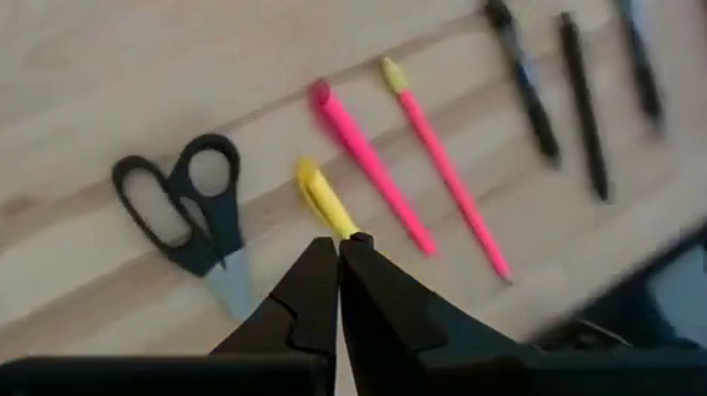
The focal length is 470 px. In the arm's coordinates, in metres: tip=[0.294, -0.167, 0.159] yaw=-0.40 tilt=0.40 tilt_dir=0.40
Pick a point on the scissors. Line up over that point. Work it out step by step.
Scissors: at (183, 203)
Going straight down, the gripper lands at: (227, 185)
Error right in the image ≈ -0.024 m
Error up in the image ≈ -0.010 m
Image right, in the arm's axes = (cos(yaw), sin(yaw)) = (cos(-0.40), sin(-0.40)) = (0.921, -0.389)
Image up, in the arm's axes = (-sin(yaw), cos(yaw)) = (0.389, 0.921)
Move = error right × image right + error up × image up = -0.024 × (0.921, -0.389) + (-0.010) × (0.389, 0.921) = (-0.026, 0.000) m
Goal = tip + move = (0.294, -0.167) + (-0.026, 0.000) = (0.268, -0.167) m
Length of the move = √((-0.026)² + 0.000²) = 0.026 m
Lined up before moving (within 0.02 m)? 0.026 ≥ 0.02, so no
